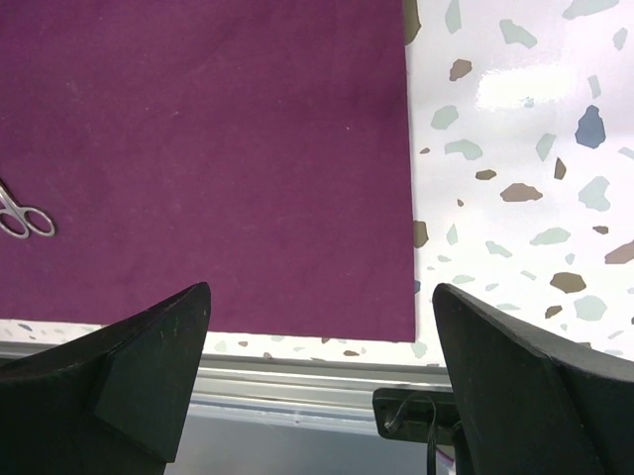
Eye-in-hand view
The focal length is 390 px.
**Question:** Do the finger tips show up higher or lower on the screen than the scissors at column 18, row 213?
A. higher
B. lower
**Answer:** B.

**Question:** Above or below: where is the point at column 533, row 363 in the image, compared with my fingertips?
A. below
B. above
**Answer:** A.

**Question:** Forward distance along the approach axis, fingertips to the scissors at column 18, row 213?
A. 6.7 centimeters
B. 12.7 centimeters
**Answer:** B.

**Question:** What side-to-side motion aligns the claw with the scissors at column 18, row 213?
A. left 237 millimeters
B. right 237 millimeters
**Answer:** A.

